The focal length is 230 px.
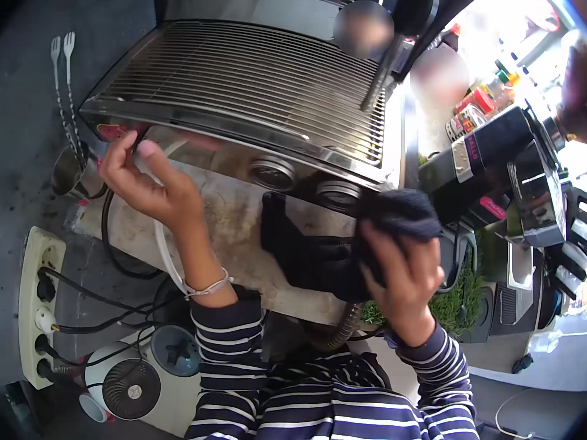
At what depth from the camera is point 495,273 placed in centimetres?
34.2

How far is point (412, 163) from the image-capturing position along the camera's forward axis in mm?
195

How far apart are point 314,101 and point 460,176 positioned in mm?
206

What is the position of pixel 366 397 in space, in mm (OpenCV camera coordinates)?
(88, 211, 195)

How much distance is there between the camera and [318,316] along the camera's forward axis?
27.5 centimetres

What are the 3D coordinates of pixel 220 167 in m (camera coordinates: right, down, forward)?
(-0.100, -0.074, 0.296)

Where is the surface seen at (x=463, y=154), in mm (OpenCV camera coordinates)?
(221, -86, 221)

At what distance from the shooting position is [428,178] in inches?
11.62

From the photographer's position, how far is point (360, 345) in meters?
0.440

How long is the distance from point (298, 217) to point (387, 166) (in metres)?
0.153

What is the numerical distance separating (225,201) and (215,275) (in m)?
0.104

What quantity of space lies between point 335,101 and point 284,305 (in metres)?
0.237

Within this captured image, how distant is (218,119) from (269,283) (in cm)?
19.9

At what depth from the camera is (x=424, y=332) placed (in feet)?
0.628

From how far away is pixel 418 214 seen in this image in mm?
157

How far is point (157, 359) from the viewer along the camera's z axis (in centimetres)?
27.3

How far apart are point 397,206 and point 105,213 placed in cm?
33.7

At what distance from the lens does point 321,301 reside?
28.1cm
